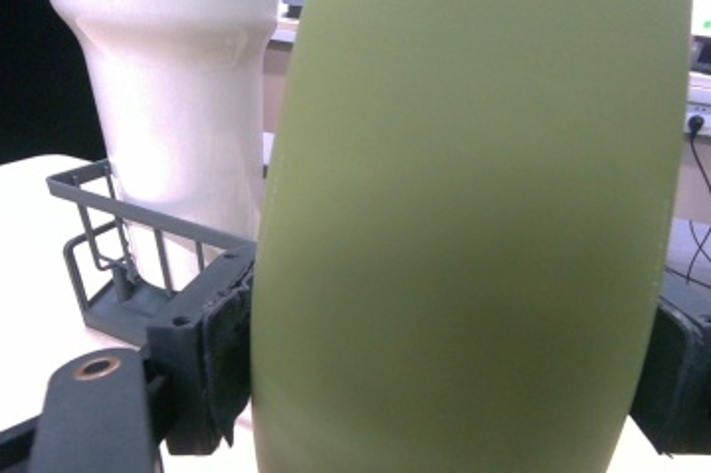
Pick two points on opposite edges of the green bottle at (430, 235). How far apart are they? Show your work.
Real size ~ 5.4 cm
Edge pixels: (262, 235), (666, 235)
Size in the image = 666 - 262 = 404 px
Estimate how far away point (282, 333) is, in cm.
6.2
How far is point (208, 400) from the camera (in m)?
0.065
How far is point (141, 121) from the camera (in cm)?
19.8
